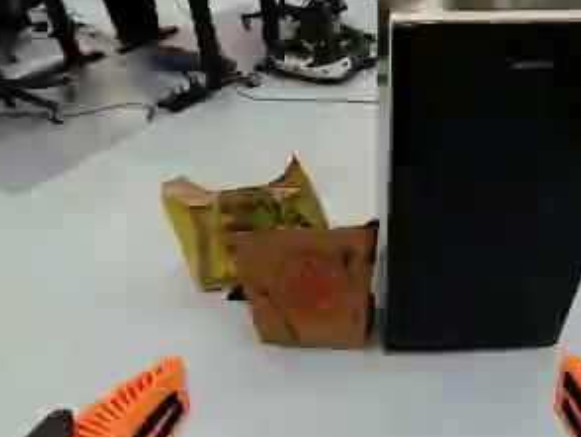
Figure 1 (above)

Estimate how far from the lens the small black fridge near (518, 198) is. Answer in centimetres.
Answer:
88 cm.
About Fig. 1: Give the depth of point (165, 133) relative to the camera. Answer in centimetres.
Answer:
243 cm.
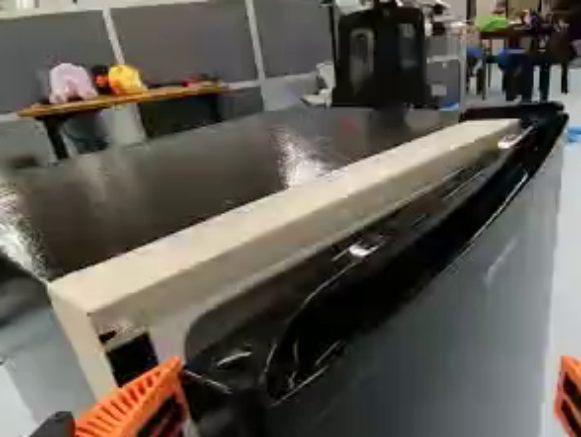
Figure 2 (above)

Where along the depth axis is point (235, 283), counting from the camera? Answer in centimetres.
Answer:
25 cm.
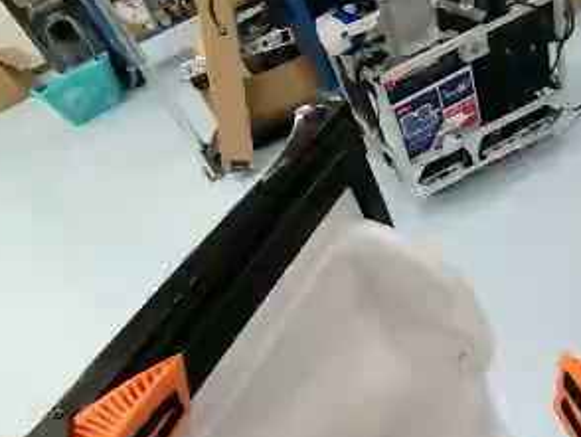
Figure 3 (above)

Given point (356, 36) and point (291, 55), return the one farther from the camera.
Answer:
Point (291, 55).
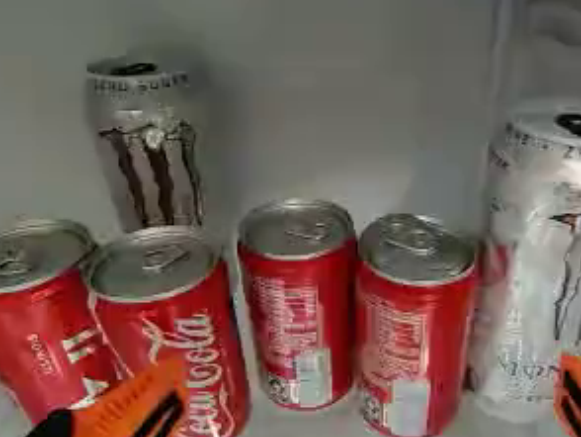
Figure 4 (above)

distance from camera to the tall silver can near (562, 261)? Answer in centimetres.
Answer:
18 cm.
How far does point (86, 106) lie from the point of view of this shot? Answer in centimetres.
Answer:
28 cm.
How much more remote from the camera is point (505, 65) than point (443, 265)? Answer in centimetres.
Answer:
13 cm.
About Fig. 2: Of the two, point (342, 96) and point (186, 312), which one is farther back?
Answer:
Point (342, 96).
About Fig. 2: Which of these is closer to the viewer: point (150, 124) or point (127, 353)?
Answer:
Point (127, 353).
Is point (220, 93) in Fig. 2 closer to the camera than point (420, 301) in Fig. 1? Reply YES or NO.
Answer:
NO.
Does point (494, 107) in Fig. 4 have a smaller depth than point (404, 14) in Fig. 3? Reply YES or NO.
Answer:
YES.
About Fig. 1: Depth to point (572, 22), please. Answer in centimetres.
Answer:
71 cm.
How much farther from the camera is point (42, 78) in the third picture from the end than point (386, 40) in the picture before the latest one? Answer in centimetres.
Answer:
149 cm.
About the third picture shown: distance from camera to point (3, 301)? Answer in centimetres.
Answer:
225 cm.
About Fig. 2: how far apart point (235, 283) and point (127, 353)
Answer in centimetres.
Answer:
6 cm.
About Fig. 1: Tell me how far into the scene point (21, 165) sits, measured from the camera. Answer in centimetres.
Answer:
227 cm.
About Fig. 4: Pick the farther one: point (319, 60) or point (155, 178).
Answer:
Point (319, 60).
